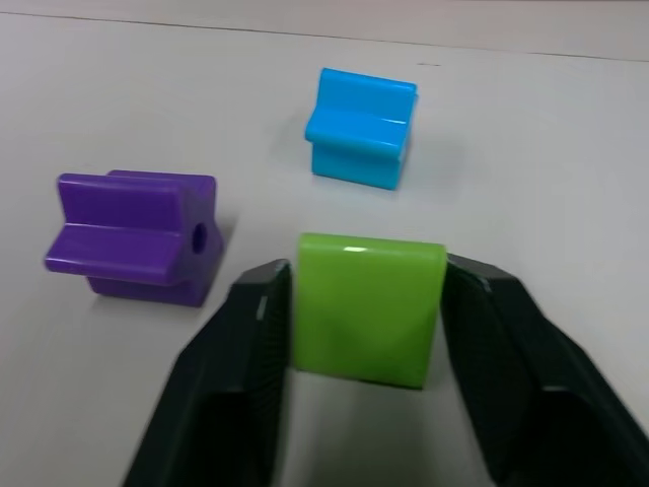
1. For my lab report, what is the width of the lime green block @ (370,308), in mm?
29 mm
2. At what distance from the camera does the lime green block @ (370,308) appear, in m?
0.081 m
